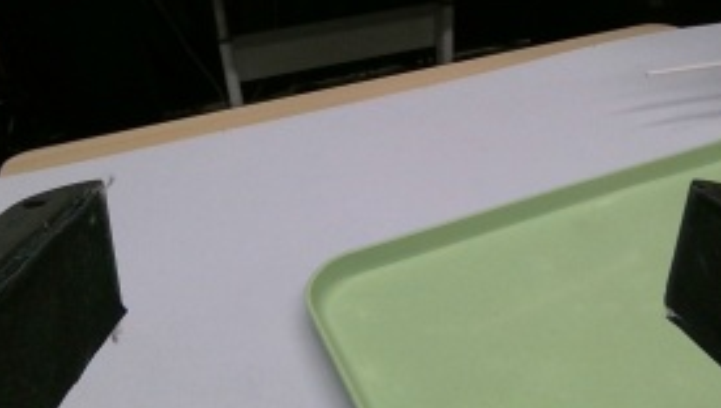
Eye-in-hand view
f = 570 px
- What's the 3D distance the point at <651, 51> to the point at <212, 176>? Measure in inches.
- 18.7 in
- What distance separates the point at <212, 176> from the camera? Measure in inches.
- 16.6 in
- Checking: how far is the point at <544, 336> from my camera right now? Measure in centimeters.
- 26.6 cm
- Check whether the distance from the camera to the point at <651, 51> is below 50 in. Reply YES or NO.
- YES
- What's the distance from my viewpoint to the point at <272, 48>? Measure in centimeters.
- 161.7 cm
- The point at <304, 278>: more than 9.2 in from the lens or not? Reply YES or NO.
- YES
